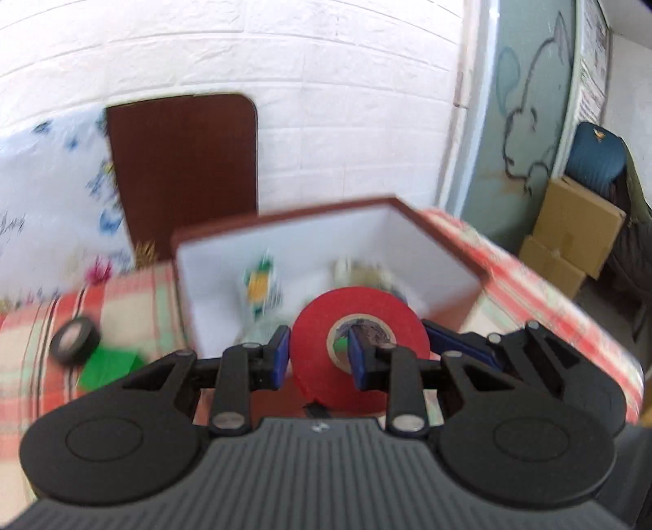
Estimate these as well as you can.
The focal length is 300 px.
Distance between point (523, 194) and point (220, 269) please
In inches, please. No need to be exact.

45 in

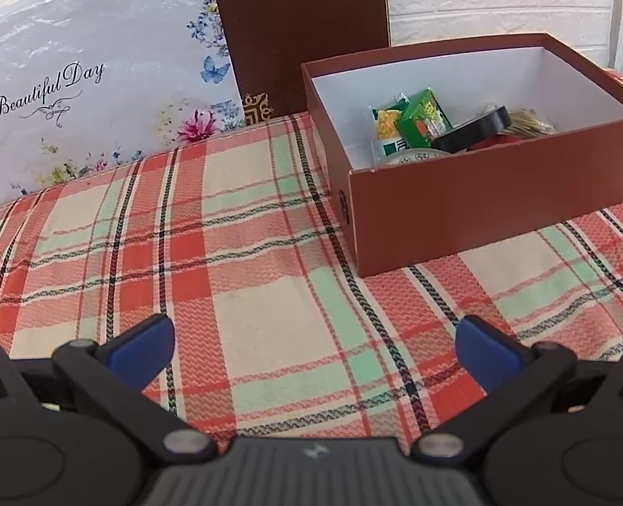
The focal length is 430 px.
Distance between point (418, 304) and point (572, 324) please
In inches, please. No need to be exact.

4 in

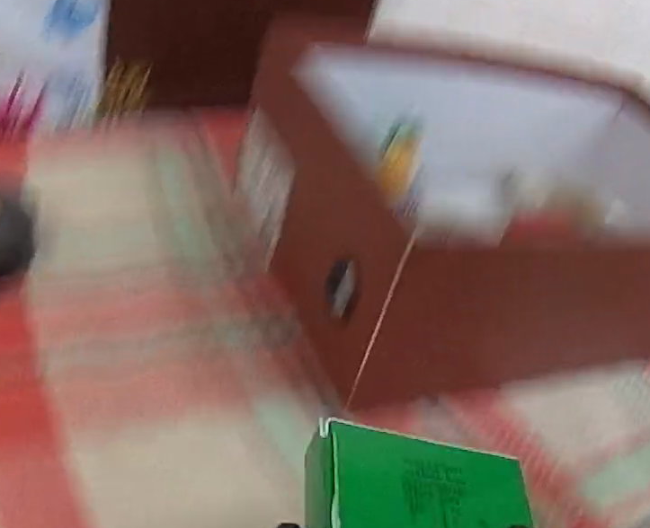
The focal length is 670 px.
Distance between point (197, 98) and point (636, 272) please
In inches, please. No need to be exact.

12 in

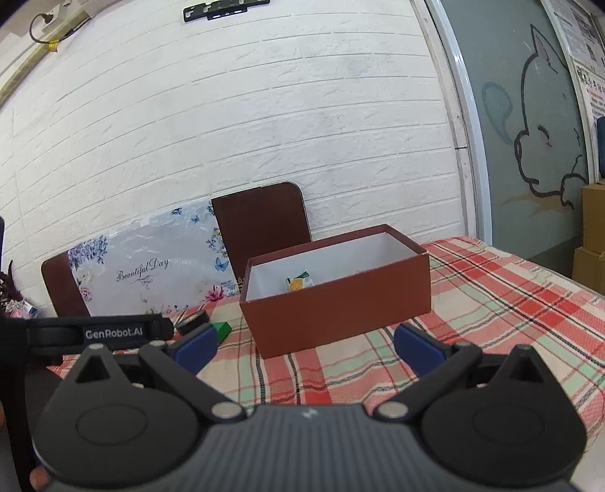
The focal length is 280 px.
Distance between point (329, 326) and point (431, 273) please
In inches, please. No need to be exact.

10 in

